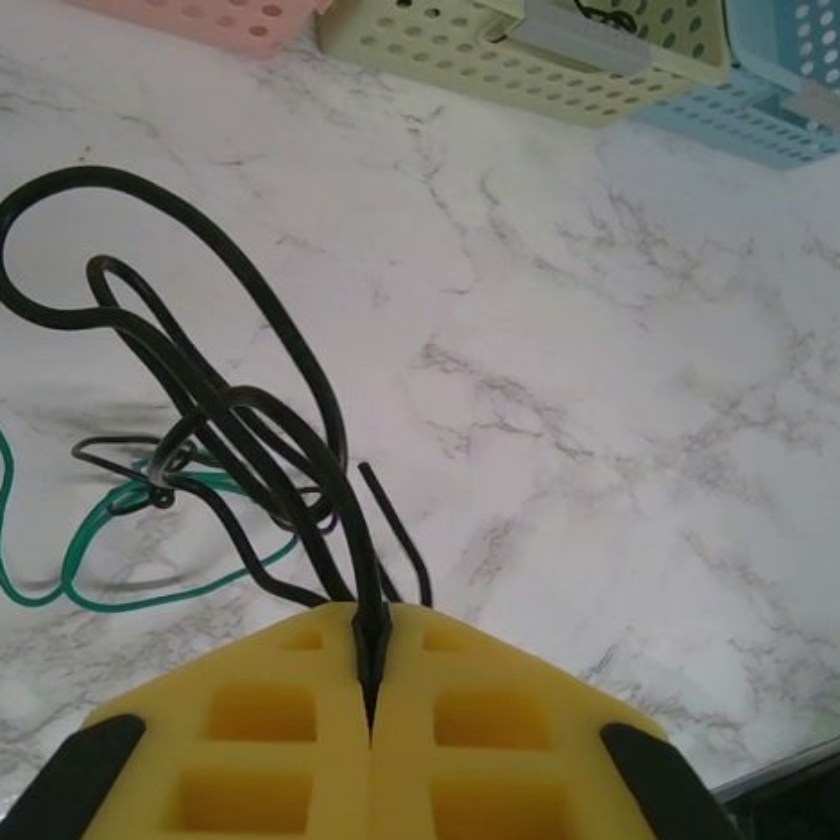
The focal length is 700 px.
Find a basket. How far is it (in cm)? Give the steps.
Location: (531, 54)
Endpoints: (357, 63), (728, 63)
Span in the image = 728 − 357 = 371 px
True span ≈ 19.2 cm
Distance from the camera = focal length × true span / span in the image = 700 × 19.2 / 371 = 36.2 cm
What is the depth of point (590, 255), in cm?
41.5
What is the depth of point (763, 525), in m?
0.47
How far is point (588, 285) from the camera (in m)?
0.41
